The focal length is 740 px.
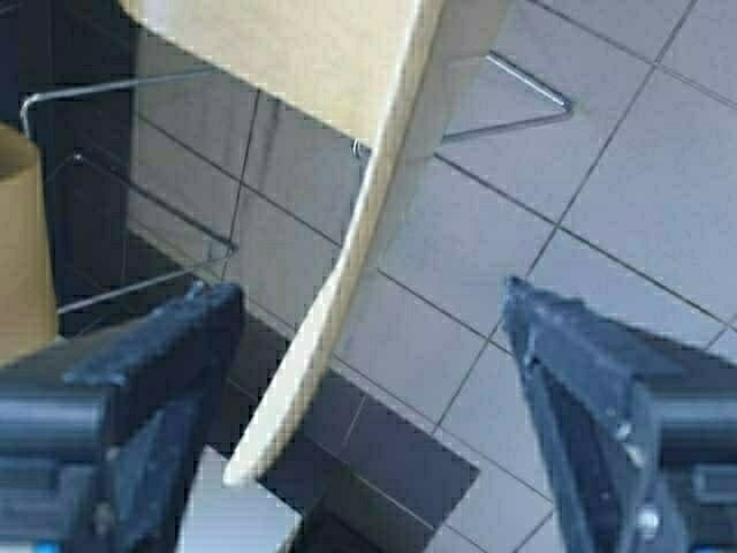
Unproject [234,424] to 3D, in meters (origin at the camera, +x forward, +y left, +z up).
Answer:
(1.684, 0.378, -0.374)

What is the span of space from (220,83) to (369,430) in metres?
0.776

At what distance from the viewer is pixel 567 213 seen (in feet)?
3.714

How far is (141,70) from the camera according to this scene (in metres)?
1.300

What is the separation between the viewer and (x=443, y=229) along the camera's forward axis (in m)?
1.240

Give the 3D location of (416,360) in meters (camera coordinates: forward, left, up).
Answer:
(1.425, -0.026, -0.193)

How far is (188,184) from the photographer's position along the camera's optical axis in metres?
1.415

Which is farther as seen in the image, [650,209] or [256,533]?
[256,533]

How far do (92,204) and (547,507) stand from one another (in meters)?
1.112

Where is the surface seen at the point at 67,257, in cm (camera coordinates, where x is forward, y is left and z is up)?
(168.3, 75.5, 0.2)

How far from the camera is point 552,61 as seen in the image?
101.5 cm

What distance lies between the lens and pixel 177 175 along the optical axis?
55.50 inches

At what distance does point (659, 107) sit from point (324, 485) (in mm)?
1139

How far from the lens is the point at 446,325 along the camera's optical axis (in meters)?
1.352

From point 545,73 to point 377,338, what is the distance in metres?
0.625

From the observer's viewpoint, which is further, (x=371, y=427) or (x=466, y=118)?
(x=371, y=427)

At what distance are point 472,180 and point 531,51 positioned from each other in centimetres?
22.9

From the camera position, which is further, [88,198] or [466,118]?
[88,198]

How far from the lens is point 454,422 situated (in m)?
1.476

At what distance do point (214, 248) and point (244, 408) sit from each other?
1.367 feet

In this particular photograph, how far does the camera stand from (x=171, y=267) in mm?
1555
